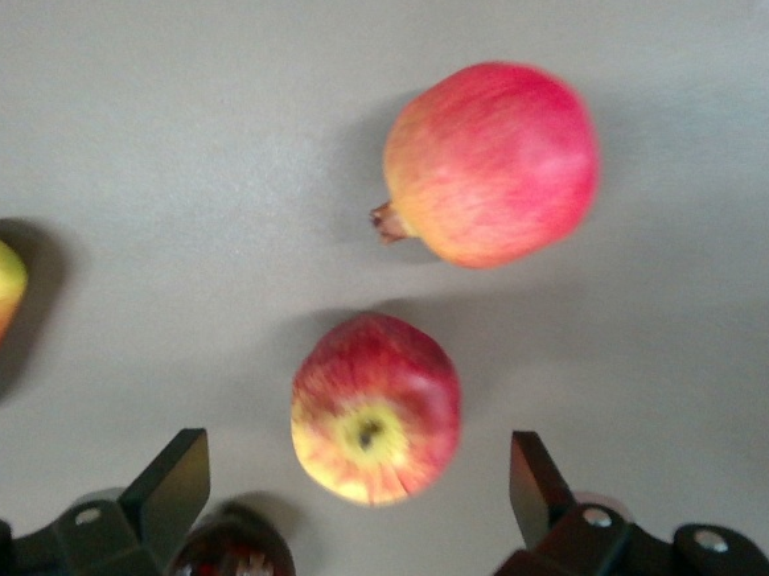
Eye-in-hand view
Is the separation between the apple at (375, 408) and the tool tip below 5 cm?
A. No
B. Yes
B

